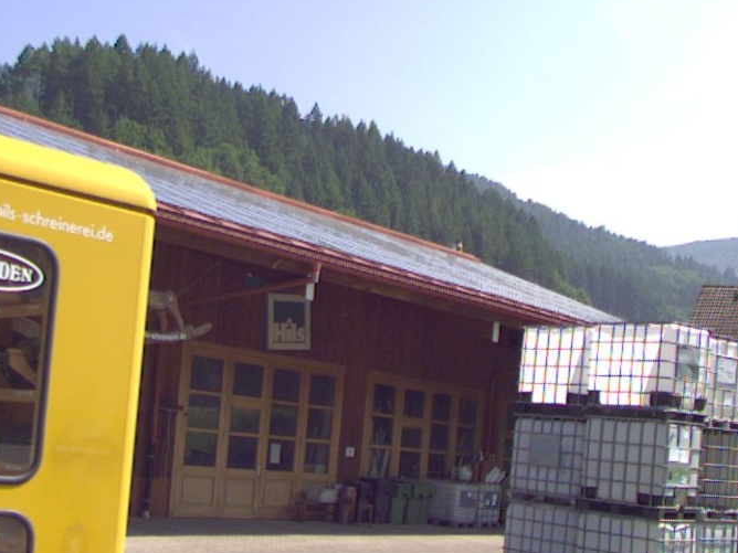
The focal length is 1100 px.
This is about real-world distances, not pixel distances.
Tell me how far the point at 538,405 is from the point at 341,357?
11199 mm

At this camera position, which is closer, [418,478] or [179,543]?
[179,543]

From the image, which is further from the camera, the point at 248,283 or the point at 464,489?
the point at 464,489

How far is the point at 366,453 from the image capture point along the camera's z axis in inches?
1050

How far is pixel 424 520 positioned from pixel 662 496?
14.4 metres

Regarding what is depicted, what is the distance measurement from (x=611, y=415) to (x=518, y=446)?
1.50 m

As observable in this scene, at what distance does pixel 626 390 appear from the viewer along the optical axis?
1391 centimetres

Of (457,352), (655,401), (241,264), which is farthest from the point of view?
(457,352)

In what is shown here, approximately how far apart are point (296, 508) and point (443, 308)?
5.48 metres

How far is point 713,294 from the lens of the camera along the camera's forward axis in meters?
49.4

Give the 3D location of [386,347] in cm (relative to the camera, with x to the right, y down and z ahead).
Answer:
(40, 172, 2744)

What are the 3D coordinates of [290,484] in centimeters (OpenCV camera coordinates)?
(-180, 454, 2453)

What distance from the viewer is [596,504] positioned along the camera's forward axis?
1395 centimetres

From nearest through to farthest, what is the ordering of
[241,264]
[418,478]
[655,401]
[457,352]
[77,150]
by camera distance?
1. [77,150]
2. [655,401]
3. [241,264]
4. [418,478]
5. [457,352]

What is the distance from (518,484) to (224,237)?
6126 mm

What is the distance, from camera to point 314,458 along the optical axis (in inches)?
1025

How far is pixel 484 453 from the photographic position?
28.7m

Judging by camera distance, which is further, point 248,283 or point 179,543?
point 248,283

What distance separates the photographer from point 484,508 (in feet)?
92.3

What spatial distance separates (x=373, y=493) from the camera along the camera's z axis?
25643 millimetres

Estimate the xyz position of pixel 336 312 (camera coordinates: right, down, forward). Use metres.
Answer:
(-0.79, 0.83, 26.01)

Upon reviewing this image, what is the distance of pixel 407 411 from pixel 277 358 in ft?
30.1

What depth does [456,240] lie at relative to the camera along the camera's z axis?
42094mm
